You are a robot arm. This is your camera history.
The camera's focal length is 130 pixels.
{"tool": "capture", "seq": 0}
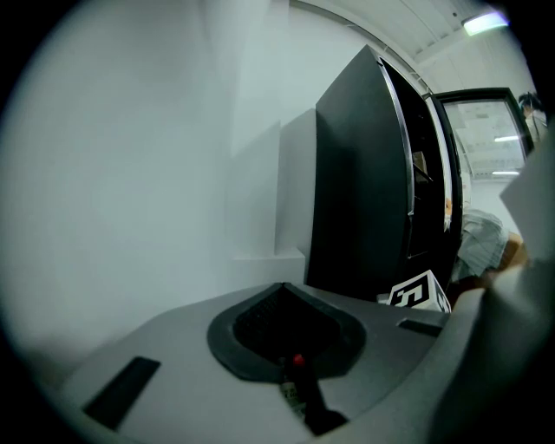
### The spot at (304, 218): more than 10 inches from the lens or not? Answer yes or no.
Yes

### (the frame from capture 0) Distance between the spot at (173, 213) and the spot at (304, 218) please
18.2 inches

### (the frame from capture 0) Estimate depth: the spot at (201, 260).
14.5 inches

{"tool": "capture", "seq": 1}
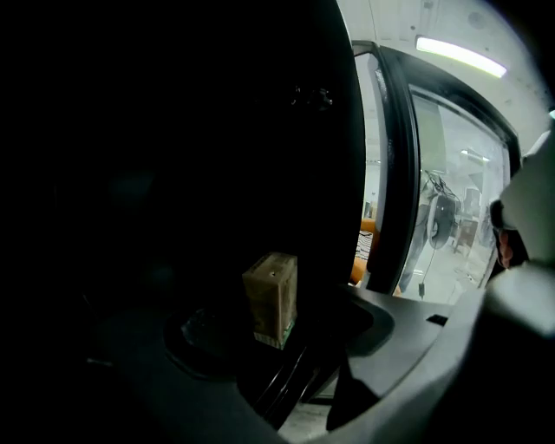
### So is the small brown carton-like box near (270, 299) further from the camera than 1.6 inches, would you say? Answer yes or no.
Yes

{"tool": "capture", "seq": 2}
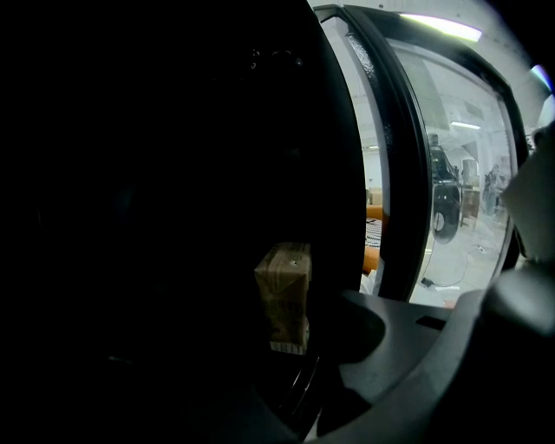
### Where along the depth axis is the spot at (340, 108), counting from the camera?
3.4 inches

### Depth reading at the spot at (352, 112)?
3.5 inches

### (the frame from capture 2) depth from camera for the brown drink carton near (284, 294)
2.8 inches

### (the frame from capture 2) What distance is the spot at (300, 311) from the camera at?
2.8 inches

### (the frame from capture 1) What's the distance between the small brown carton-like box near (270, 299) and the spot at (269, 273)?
0.7 inches

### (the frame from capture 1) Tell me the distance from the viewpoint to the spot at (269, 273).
3.5 inches

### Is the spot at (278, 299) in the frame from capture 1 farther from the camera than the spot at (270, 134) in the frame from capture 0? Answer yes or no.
No

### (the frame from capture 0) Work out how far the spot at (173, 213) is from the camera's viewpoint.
13.1 inches

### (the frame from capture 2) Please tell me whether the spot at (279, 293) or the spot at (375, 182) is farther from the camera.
The spot at (375, 182)

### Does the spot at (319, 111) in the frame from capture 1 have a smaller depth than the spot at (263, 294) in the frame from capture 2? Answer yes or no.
No

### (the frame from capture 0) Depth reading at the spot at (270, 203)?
16.3 inches

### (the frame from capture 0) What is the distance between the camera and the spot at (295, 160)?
19.4 inches

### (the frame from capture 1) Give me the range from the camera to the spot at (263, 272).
3.5 inches

